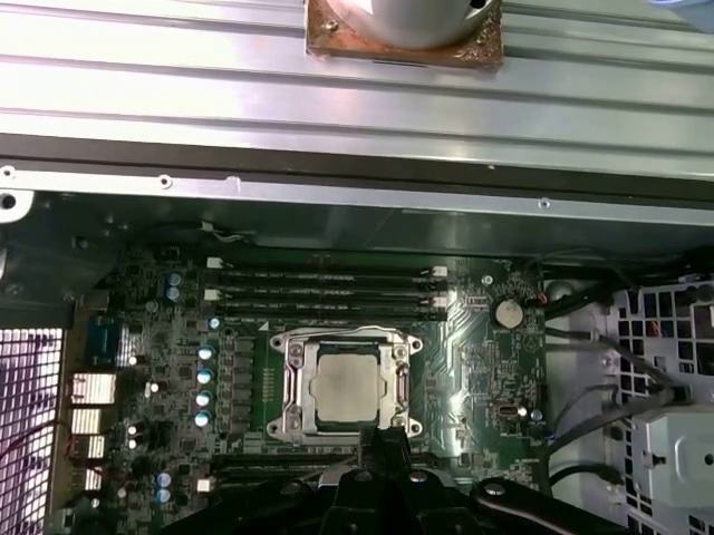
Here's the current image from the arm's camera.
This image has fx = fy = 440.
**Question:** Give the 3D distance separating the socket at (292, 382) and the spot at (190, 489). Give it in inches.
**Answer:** 4 inches

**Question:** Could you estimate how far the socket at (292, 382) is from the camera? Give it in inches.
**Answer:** 11 inches

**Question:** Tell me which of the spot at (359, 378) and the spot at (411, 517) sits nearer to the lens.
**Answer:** the spot at (411, 517)

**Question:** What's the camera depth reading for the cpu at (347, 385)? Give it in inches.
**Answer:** 11 inches

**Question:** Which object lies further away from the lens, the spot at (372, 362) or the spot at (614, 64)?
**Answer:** the spot at (614, 64)

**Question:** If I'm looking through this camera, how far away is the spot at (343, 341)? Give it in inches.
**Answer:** 12 inches

